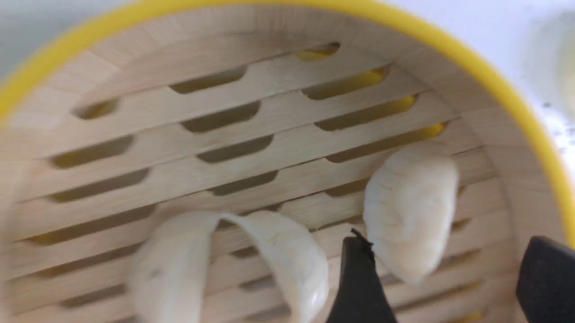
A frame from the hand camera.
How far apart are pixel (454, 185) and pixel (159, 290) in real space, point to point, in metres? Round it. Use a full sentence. Measured in 3D, the distance from pixel (454, 185) to pixel (159, 290) is 0.11 metres.
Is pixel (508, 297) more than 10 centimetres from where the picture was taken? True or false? true
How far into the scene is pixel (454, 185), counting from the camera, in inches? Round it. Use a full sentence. The range from the camera to pixel (454, 185) is 6 inches.
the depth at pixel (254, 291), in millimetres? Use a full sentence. Along the camera's viewing axis, pixel (254, 291) is 165 millimetres out.
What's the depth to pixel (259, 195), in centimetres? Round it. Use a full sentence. The distance from the camera to pixel (259, 195) is 16 centimetres.
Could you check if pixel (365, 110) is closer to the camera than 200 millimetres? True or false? true
